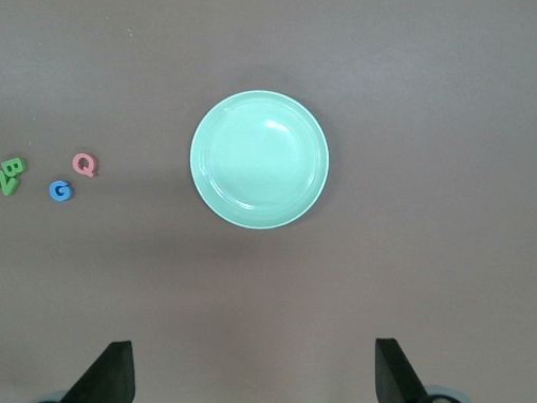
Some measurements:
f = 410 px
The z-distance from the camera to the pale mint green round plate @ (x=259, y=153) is 60 centimeters.
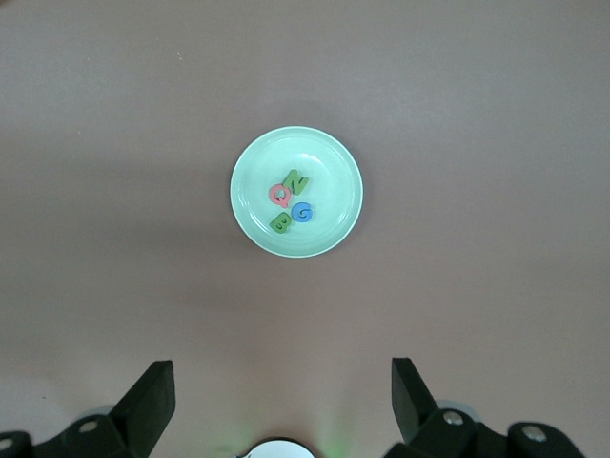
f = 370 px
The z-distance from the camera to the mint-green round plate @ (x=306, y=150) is 55 centimeters.
